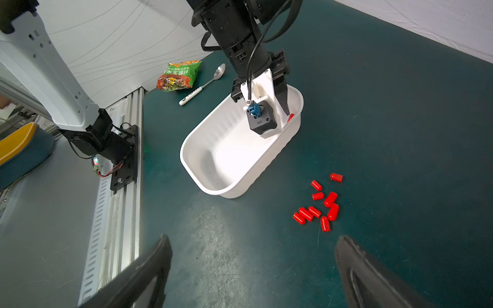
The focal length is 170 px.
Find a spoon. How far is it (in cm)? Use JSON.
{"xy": [221, 68], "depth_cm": 57.3}
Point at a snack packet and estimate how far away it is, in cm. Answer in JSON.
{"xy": [178, 77], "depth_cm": 56.8}
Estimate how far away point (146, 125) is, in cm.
55.7
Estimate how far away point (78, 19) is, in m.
0.510
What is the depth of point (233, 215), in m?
0.325
